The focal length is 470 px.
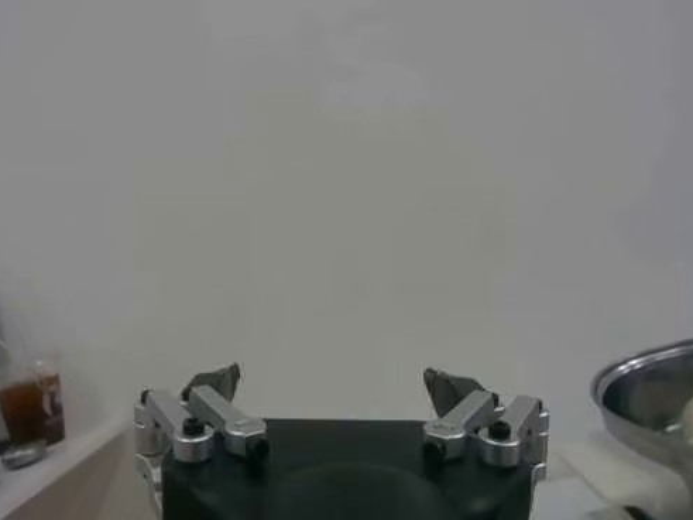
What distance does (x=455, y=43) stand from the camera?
0.695 meters

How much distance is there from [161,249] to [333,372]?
328mm

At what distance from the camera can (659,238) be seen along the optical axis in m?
0.683

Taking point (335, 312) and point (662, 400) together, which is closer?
point (662, 400)

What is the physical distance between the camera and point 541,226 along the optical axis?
2.262ft

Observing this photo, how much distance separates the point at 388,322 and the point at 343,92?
349mm

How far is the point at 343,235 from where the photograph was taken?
70.0cm

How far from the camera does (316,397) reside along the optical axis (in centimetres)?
70.1

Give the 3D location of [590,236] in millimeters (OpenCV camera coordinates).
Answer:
(346, -33, 687)

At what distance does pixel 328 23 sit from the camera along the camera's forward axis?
70.0 cm

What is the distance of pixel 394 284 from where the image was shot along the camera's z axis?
0.697 meters

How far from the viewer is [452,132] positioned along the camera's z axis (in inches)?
27.35

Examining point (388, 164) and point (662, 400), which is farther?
point (388, 164)

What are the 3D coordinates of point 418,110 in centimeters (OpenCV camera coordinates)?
(10.4, -21.8, 69.6)

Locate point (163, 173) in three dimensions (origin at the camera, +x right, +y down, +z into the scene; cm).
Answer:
(-28.8, -13.5, 71.0)

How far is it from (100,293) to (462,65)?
0.653 metres

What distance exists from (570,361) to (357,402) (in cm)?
31.3

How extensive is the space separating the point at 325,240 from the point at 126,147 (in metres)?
0.349

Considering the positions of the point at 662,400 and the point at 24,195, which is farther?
the point at 24,195

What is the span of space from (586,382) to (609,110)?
0.388 meters

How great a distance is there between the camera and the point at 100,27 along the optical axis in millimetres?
712
